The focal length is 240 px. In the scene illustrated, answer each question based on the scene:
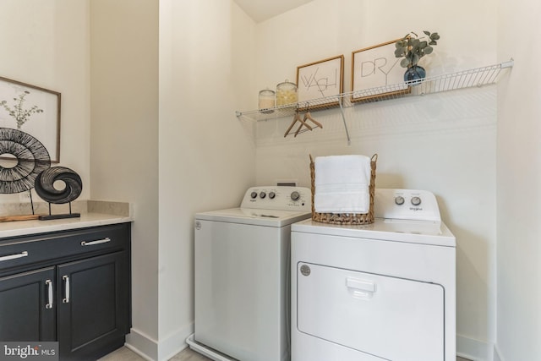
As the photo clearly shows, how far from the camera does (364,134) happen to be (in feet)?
5.93

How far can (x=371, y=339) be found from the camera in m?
1.07

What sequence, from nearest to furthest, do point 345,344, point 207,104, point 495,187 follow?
point 345,344 < point 495,187 < point 207,104

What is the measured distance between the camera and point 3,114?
1.47 metres

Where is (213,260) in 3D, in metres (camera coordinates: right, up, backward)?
(-0.36, -0.51, -1.53)

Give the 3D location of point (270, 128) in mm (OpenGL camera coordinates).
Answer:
(-4, 477, -2248)

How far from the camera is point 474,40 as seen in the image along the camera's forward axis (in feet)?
4.85

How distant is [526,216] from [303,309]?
42.0 inches

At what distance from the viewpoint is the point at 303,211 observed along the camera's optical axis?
5.56 ft

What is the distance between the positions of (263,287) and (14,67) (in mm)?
2041

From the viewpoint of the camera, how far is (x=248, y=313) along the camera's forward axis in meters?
1.39

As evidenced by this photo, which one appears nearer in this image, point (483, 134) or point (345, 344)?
point (345, 344)

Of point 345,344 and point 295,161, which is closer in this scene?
point 345,344

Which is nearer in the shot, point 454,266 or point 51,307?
point 454,266

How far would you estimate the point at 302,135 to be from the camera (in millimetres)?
2076

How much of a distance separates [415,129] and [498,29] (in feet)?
2.23

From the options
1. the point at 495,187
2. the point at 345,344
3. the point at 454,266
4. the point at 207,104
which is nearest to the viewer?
the point at 454,266

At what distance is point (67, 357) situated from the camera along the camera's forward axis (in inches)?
50.8

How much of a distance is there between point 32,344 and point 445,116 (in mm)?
2601

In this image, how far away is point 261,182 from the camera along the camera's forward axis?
7.47 ft

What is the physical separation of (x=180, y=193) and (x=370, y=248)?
1.16 metres

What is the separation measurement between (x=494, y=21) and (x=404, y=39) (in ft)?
1.69

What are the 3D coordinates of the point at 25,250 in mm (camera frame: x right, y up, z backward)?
(-1160, -332, -1151)
